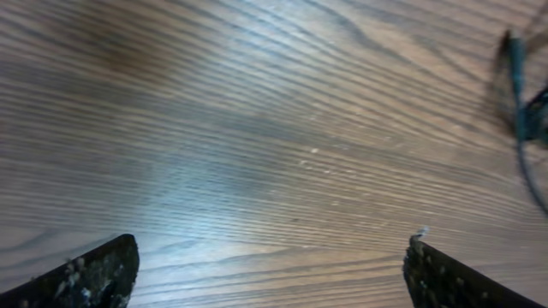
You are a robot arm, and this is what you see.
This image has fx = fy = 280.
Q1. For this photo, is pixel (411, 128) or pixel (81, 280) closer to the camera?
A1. pixel (81, 280)

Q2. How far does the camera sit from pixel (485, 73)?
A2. 19.1 centimetres

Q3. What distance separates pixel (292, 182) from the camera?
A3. 18.7 centimetres

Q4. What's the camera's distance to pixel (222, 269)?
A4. 20.3 centimetres

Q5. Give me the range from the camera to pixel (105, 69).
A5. 13.4 centimetres

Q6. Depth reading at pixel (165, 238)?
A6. 18.0 centimetres

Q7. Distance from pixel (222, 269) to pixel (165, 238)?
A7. 5.0 centimetres

